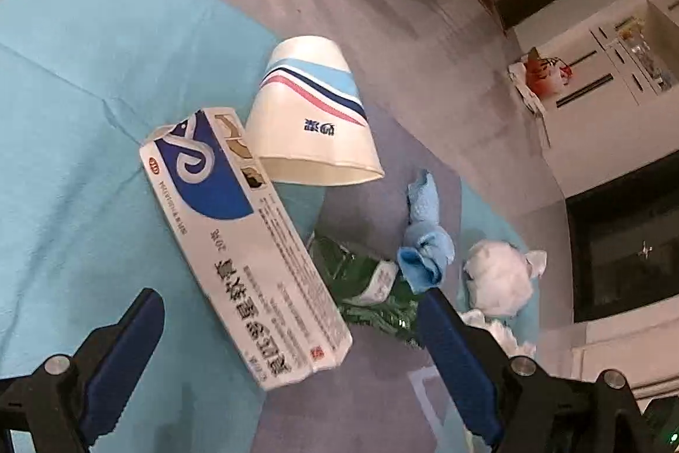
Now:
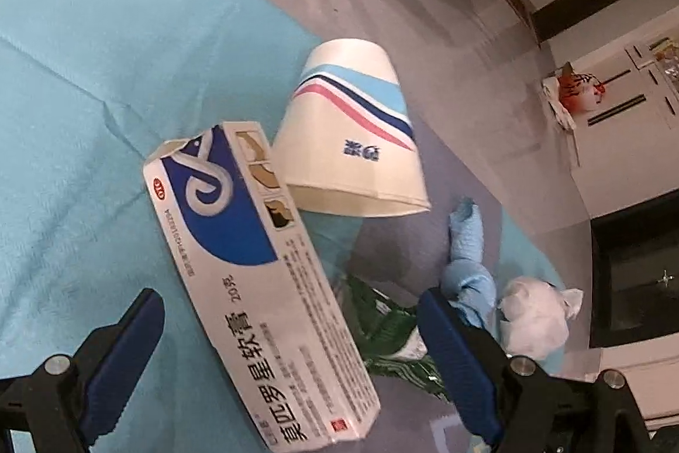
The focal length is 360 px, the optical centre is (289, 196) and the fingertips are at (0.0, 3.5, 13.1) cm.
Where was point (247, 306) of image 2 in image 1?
[231, 254]
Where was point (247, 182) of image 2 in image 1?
[226, 154]
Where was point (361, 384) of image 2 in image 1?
[332, 318]
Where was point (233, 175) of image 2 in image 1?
[214, 149]
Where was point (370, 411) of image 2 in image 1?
[343, 341]
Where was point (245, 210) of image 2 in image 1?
[225, 175]
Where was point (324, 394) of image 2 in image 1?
[301, 325]
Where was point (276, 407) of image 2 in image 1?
[262, 342]
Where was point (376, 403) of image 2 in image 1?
[348, 335]
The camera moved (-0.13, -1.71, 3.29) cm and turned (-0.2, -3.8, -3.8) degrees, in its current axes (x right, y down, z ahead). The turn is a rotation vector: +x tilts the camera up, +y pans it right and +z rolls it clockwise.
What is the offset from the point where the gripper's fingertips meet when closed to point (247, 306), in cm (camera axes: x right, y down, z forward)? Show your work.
Match in image 1: (231, 254)
Lens distortion: small
Without the rotation = (231, 254) rotated by (0.2, 3.8, 3.8) degrees = (252, 249)
Shift in y = 249 - 306 = -57 px
Pixels from centre = 249 - 196 = 53 px
Depth = (focal length * move down - pixels from centre * move ahead) / shift = (360 * (-1.71) - 53 * 3.29) / (-57) = (-615.6 - 174.37) / (-57) = -789.97 / (-57) = 13.9 cm
Right of the camera ≈ -1.7 cm
Down from the camera ≈ 4.4 cm
Offset = (right, down, depth) - fingertips = (-1.7, 4.4, 13.9) - (0.0, 3.5, 13.1) = (-1.7, 0.9, 0.8) cm
Between the fingers? maybe
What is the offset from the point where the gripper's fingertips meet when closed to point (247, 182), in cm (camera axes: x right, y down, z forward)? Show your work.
Match in image 1: (226, 154)
Lens distortion: small
Without the rotation = (226, 154) rotated by (0.2, 3.8, 3.8) degrees = (253, 150)
Shift in y = 150 - 182 = -32 px
Pixels from centre = 150 - 196 = -46 px
Depth = (focal length * move down - pixels from centre * move ahead) / shift = (360 * (-1.71) - (-46) * 3.29) / (-32) = (-615.6 - (-151.34)) / (-32) = -464.26 / (-32) = 14.5 cm
Right of the camera = (x - centre x) * depth / focal length = (247 - 289) * 14.5 / 360 = -1.7 cm
Down from the camera = (y - centre y) * depth / focal length = (182 - 196) * 14.5 / 360 = -0.6 cm
Offset = (right, down, depth) - fingertips = (-1.7, -0.6, 14.5) - (0.0, 3.5, 13.1) = (-1.7, -4.1, 1.4) cm
Between the fingers? no
